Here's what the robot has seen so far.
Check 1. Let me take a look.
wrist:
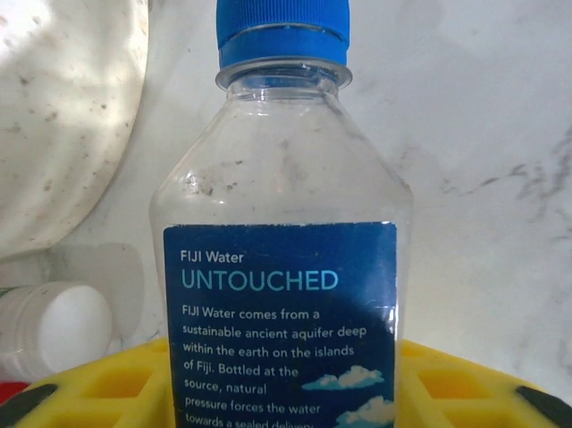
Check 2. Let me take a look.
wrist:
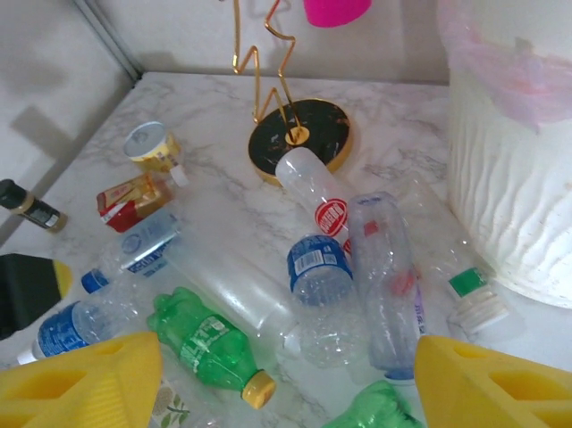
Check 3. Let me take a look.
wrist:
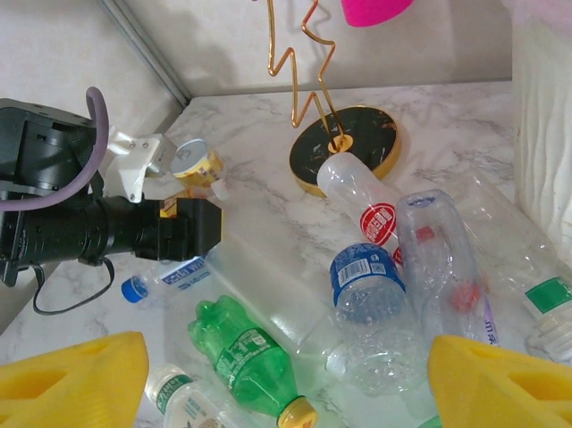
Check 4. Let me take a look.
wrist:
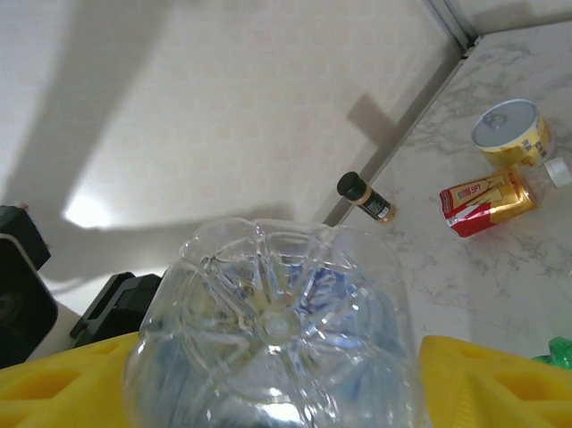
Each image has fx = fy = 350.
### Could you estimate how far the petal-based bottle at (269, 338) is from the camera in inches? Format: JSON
{"estimate_in": 2.8}

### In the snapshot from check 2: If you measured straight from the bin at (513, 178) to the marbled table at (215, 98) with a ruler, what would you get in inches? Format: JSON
{"estimate_in": 21.5}

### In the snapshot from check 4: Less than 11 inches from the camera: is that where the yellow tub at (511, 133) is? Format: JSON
{"estimate": false}

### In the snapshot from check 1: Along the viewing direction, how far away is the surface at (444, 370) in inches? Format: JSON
{"estimate_in": 2.8}

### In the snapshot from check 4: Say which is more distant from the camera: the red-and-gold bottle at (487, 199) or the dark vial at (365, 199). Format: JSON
{"estimate": "dark vial"}

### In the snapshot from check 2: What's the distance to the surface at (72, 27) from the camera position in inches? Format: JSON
{"estimate_in": 27.3}

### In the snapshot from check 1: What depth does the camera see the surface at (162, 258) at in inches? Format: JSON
{"estimate_in": 2.4}

